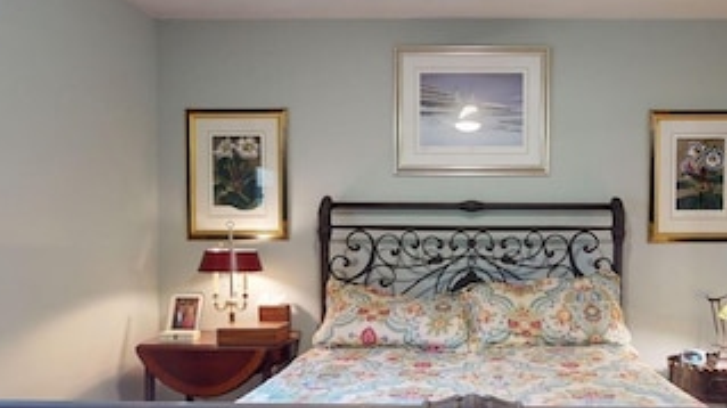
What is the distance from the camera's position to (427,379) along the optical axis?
2.01m

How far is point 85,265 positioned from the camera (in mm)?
2973

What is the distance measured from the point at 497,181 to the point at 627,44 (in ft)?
3.52

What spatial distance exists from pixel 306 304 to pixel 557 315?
146cm

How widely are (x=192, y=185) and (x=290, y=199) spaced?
0.58 m

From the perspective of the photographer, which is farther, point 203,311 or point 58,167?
point 203,311

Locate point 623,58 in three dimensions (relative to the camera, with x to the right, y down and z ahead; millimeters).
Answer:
(1493, -834, 2998)

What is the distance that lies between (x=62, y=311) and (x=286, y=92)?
1.57m

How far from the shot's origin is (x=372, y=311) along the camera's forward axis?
8.98 feet

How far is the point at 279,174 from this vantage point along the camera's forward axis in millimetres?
3350

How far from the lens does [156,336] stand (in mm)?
3406

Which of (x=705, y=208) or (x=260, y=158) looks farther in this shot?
(x=260, y=158)

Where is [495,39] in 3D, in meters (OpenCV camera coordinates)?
(0.78, -0.93, 3.15)

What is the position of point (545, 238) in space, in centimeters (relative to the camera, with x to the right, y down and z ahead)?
(106, 20, 302)

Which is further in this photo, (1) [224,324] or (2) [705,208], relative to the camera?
(1) [224,324]

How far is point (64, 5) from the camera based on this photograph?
2.95 m

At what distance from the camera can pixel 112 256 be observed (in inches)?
124

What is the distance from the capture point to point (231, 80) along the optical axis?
11.4ft

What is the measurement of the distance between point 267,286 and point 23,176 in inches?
48.4

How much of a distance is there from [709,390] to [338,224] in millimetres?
2184

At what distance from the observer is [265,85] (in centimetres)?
342
